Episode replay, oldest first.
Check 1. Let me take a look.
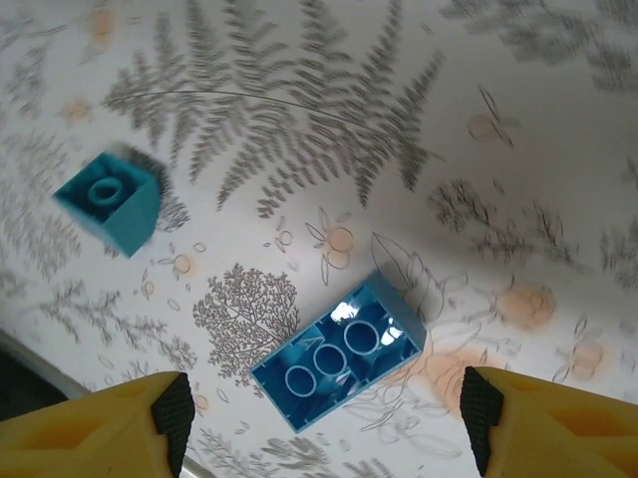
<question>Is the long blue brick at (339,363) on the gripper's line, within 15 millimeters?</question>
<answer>No</answer>
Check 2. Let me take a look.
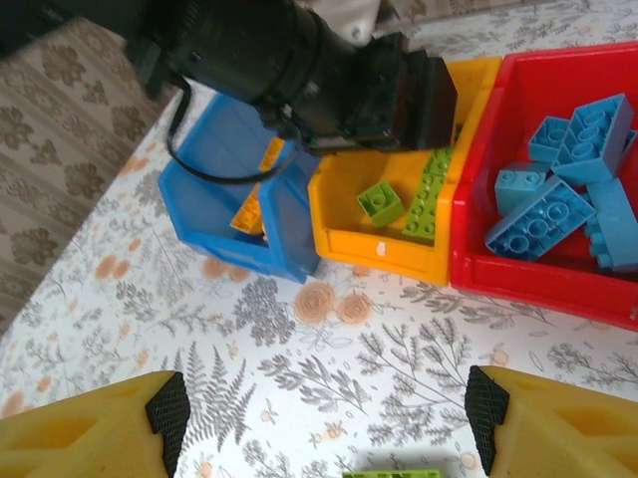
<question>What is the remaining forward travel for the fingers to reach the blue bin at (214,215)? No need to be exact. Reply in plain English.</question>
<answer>Estimated 328 millimeters.</answer>
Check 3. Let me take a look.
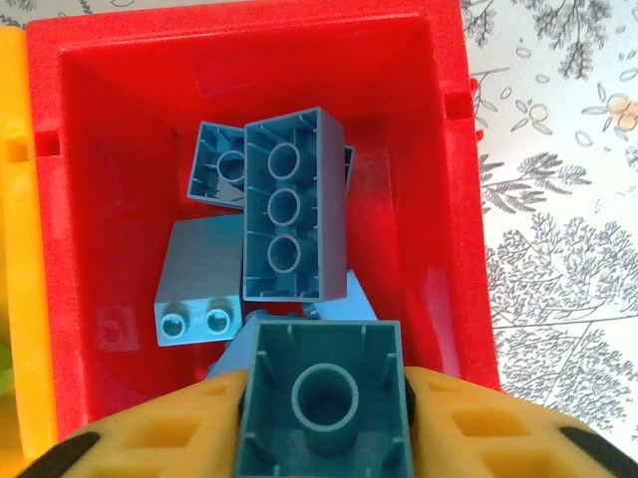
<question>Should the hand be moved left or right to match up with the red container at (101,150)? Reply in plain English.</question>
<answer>My answer: left.</answer>
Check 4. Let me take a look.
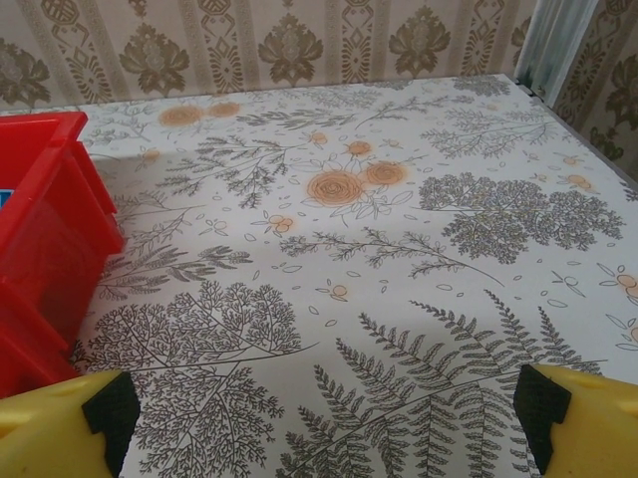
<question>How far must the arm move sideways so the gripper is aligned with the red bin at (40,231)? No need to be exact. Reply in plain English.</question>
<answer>Close to 125 millimeters left.</answer>
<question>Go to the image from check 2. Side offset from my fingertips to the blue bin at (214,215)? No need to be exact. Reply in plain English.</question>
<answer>That's 116 millimeters left.</answer>
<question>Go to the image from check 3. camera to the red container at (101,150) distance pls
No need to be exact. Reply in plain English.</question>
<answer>Looks like 118 millimeters.</answer>
